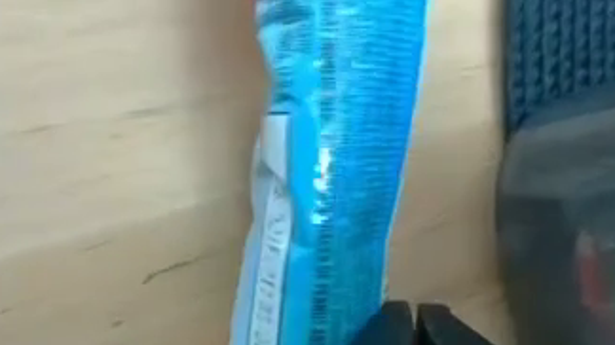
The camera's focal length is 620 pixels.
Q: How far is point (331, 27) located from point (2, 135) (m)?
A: 0.051 metres.
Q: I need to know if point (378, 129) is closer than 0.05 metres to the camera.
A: No.
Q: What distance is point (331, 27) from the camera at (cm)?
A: 8.8 centimetres.
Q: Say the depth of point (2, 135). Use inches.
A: 3.7 inches.
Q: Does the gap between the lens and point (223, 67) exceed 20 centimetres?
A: No.
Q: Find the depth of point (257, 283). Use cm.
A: 9.1 centimetres.
